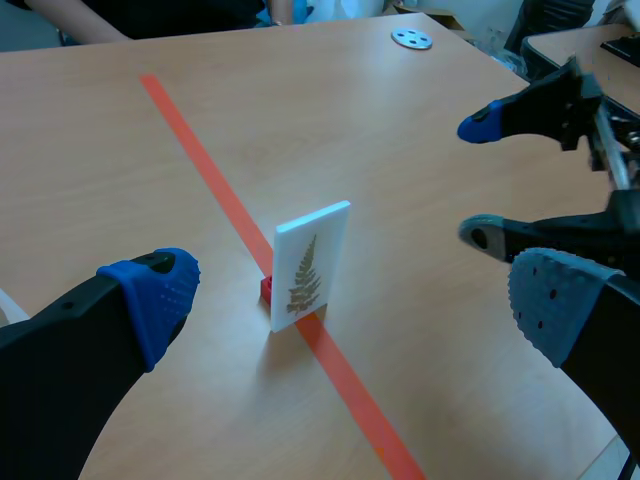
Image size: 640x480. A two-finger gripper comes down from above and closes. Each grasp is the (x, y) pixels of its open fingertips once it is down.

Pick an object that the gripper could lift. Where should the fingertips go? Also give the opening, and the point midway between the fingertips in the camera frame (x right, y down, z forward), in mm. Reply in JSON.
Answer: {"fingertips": [[260, 282], [361, 233]], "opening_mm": 79, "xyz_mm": [-6, 6, 254]}

